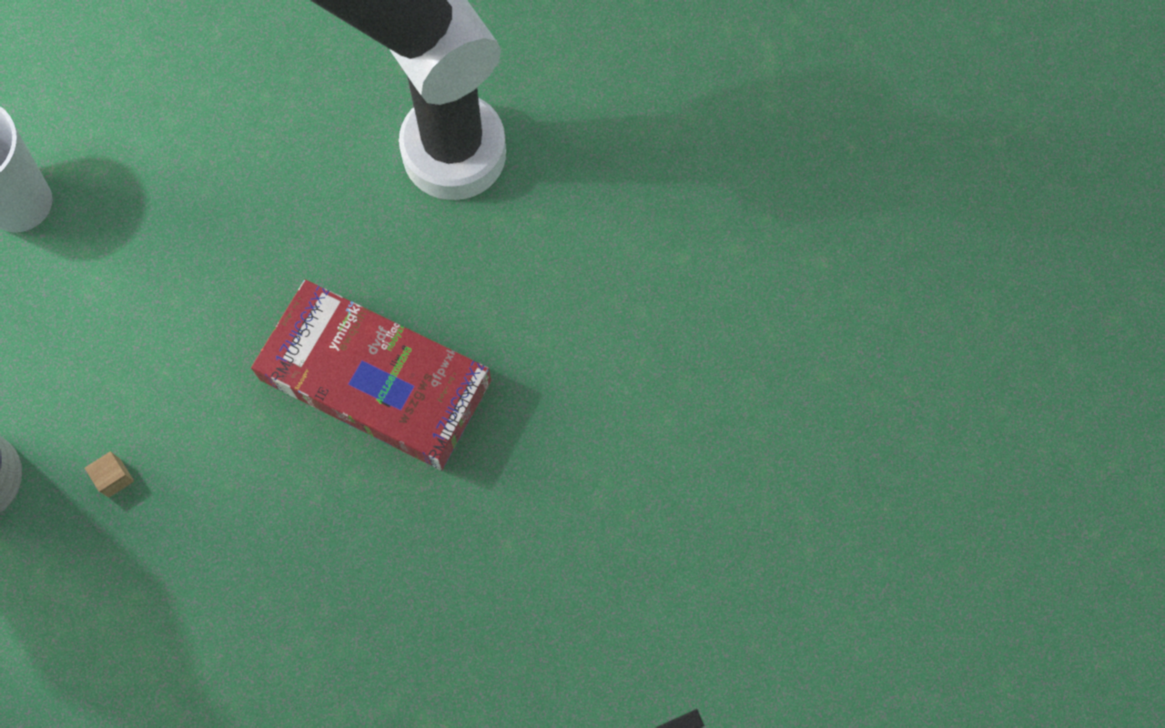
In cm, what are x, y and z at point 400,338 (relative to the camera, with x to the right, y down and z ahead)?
(-14.7, -2.1, 104.7)

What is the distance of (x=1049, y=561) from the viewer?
1.037 metres

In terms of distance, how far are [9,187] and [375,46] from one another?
0.335 metres

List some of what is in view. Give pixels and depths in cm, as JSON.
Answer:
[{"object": "cube", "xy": [109, 474], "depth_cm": 102.1}]

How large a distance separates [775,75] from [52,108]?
64.1 centimetres

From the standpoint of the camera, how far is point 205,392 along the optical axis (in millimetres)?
1067

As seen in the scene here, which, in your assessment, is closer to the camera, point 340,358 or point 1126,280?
point 340,358

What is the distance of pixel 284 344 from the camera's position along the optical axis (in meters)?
1.044

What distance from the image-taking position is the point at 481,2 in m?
1.186

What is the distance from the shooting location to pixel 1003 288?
1109 mm

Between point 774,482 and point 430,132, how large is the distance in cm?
39.6

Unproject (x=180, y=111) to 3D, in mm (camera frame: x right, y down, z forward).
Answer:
(-354, -222, 1146)

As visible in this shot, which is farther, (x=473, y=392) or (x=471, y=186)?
(x=471, y=186)

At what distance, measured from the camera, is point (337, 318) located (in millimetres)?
1051

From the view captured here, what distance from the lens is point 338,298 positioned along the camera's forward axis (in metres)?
1.057

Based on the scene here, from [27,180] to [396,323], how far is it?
0.320 meters

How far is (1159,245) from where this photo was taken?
1123mm
